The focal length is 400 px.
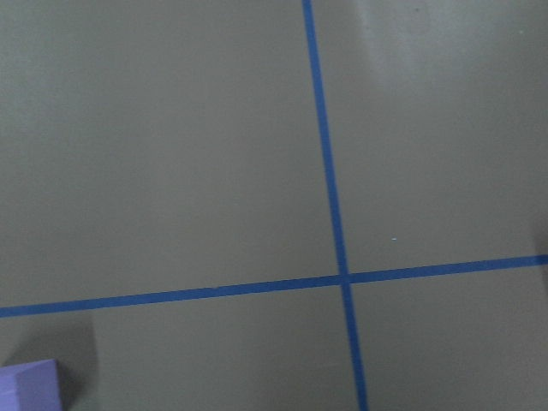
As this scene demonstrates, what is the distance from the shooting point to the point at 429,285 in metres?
0.399

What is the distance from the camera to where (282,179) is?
0.416m

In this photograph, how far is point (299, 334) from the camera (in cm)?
39.7

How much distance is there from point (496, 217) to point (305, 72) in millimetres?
249

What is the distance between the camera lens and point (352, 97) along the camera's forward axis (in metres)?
0.424

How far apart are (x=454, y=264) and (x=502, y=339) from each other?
3.36 inches

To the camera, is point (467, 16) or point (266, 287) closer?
point (266, 287)

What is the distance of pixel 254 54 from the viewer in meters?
0.434

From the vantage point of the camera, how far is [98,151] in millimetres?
428

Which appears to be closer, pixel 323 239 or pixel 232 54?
pixel 323 239

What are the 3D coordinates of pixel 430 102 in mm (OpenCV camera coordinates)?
(165, -111, 420)

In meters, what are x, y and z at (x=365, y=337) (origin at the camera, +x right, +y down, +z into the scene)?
(0.091, 0.130, 0.395)

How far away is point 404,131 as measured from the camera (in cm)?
41.8

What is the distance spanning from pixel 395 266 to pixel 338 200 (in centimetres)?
8.7

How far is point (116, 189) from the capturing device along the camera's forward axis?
422 mm

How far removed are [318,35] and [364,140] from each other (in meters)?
0.127

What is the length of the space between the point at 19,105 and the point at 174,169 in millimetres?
191

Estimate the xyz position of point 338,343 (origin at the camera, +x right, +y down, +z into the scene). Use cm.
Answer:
(6.4, 13.6, 39.5)

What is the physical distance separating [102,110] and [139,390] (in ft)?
0.971

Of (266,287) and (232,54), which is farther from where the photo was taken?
(232,54)

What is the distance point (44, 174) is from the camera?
42.7 cm
